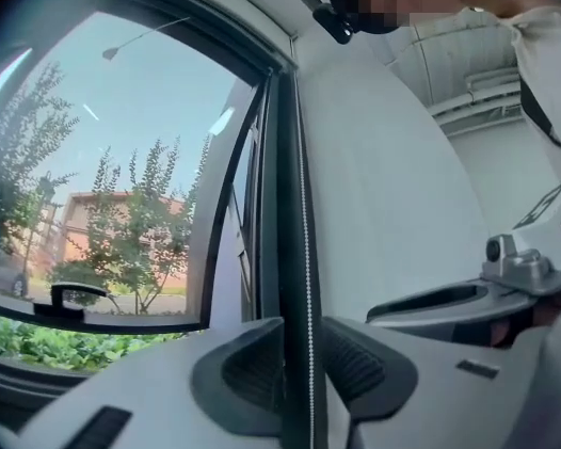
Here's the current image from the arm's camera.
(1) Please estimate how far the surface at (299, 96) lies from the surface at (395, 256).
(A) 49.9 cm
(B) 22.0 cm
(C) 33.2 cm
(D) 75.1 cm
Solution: (A) 49.9 cm
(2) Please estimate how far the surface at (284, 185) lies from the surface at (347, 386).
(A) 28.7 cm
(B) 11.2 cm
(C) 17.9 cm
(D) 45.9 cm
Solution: (A) 28.7 cm
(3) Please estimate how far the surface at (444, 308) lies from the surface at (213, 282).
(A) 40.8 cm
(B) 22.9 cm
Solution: (A) 40.8 cm
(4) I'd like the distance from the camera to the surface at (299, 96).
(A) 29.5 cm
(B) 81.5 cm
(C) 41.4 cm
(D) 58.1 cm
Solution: (C) 41.4 cm
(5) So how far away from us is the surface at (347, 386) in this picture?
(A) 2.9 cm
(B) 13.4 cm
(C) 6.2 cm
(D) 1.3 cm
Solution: (C) 6.2 cm
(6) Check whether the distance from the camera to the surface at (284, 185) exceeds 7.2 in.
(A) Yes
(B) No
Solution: (A) Yes
